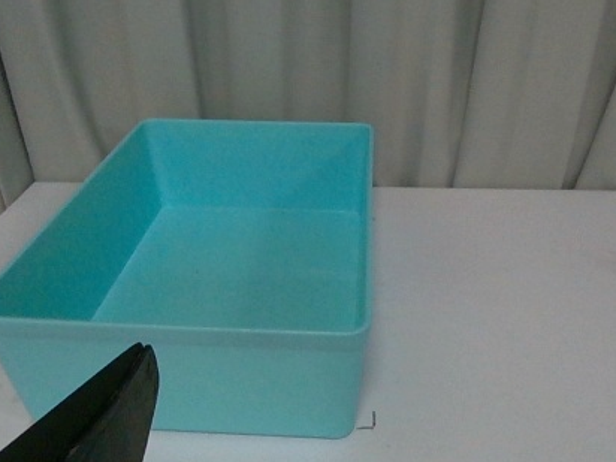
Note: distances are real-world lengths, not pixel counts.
**Distance between the spot at pixel (229, 410) and the spot at pixel (219, 74) please**
36.2 centimeters

**How far is the spot at pixel (441, 356) from where the picture was taken?**
45.9 centimeters

**So how far away from us is the spot at pixel (340, 12) in this picture?**
58.1 centimeters

**Give me the depth of the spot at pixel (322, 181).**
62.0 centimeters

